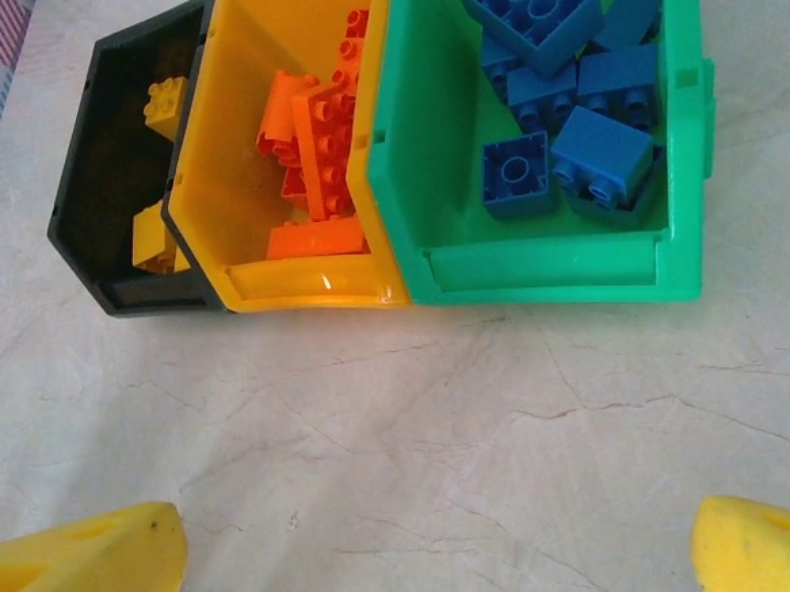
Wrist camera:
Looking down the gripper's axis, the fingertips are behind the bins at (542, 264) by 133 millimeters.
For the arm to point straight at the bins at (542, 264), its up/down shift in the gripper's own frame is 1 millimeter up.
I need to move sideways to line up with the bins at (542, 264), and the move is 44 millimeters to the right.
